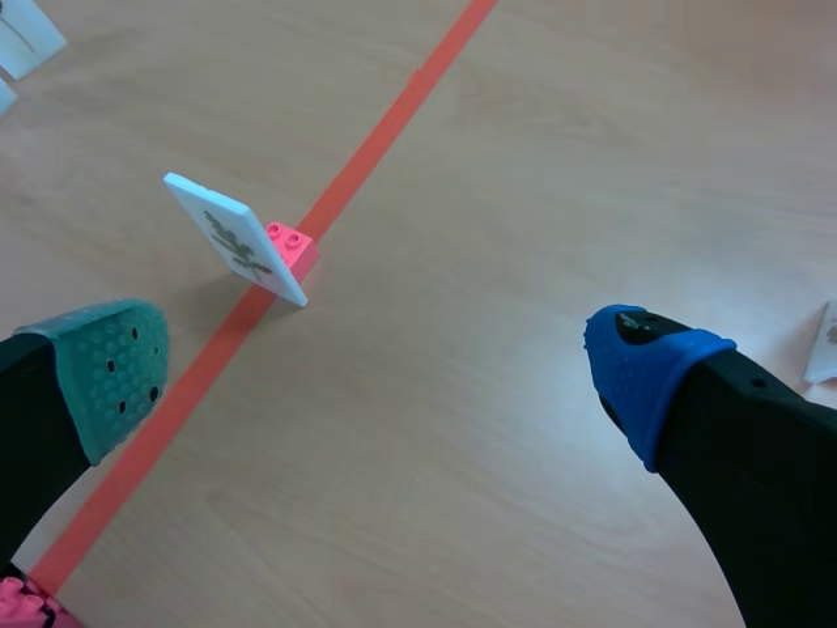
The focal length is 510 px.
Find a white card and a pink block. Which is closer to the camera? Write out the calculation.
White card: at (228, 223), depth ≈ 26.1 cm
Pink block: at (297, 249), depth ≈ 31.4 cm
Comparison: 26.1 < 31.4
Closer to the camera: white card
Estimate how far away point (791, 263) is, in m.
0.30
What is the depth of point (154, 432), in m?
0.29
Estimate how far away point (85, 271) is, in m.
0.35
